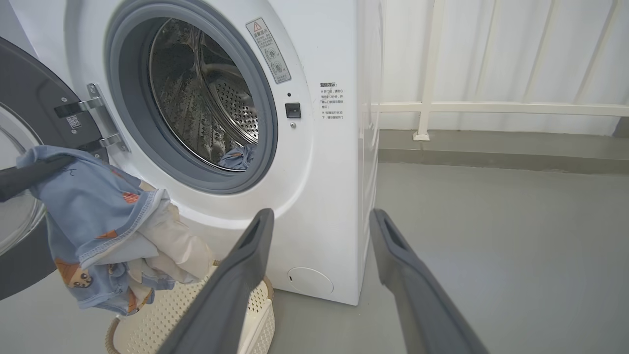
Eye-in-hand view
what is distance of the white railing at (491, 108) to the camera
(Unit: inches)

35.4 in

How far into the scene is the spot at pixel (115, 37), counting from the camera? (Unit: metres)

0.344 m

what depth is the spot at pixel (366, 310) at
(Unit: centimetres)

51.4 cm

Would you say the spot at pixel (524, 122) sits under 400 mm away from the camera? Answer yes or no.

No

